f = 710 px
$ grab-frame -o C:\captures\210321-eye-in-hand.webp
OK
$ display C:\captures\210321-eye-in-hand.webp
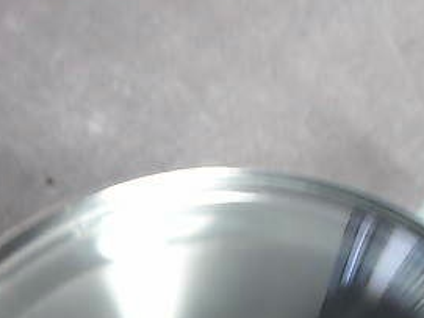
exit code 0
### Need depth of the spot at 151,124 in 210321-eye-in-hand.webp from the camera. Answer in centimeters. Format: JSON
{"value_cm": 37.5}

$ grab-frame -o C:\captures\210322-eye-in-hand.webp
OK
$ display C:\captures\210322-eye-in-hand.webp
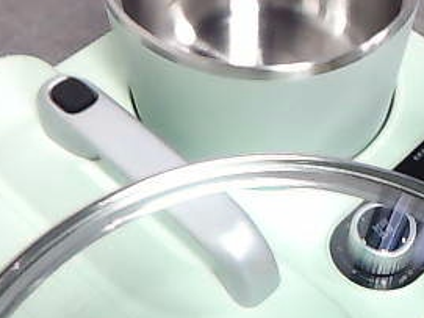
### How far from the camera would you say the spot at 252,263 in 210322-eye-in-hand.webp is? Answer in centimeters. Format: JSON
{"value_cm": 28.9}

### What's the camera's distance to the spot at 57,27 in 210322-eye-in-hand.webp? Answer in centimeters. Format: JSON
{"value_cm": 54.2}

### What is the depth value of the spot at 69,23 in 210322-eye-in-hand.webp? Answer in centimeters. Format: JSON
{"value_cm": 54.5}

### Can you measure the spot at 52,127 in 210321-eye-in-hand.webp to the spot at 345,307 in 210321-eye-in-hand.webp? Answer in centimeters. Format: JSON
{"value_cm": 22.1}

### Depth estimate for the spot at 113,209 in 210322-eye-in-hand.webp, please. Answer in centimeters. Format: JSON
{"value_cm": 17.8}

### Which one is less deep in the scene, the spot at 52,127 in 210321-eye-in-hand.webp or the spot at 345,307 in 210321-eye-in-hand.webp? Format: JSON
{"value": "spot at 345,307 in 210321-eye-in-hand.webp"}

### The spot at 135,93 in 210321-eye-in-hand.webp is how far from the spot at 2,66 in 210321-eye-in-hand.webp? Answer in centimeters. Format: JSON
{"value_cm": 7.0}

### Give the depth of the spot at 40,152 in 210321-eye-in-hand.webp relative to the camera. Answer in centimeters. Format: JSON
{"value_cm": 36.5}

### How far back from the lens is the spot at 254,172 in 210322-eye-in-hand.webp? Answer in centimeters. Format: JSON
{"value_cm": 18.4}

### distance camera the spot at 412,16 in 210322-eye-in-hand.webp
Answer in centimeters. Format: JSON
{"value_cm": 34.0}

